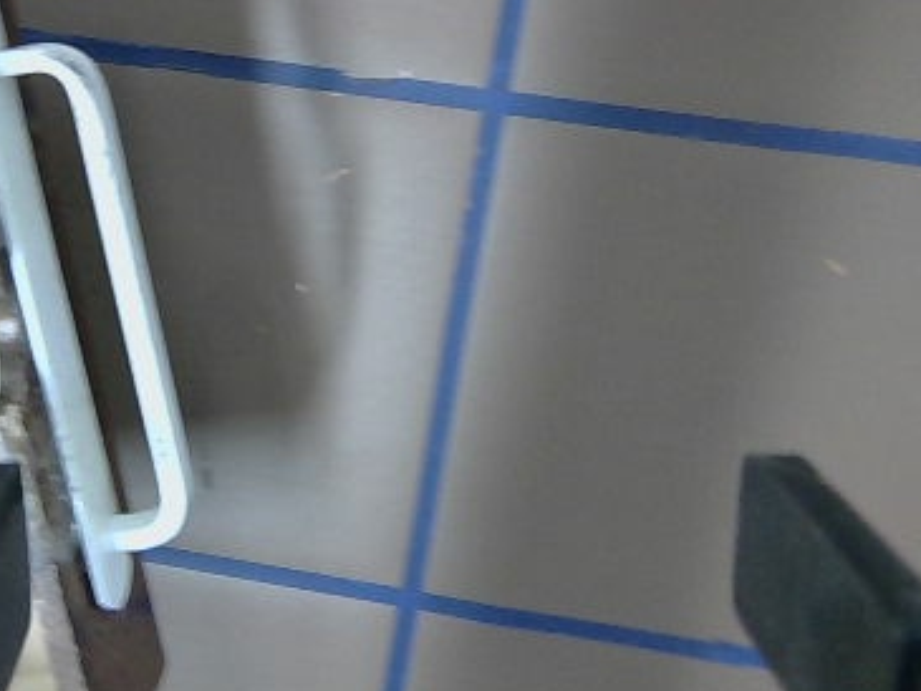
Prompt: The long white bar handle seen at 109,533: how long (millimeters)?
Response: Roughly 159 mm.

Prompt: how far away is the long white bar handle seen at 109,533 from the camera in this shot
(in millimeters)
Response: Roughly 365 mm.

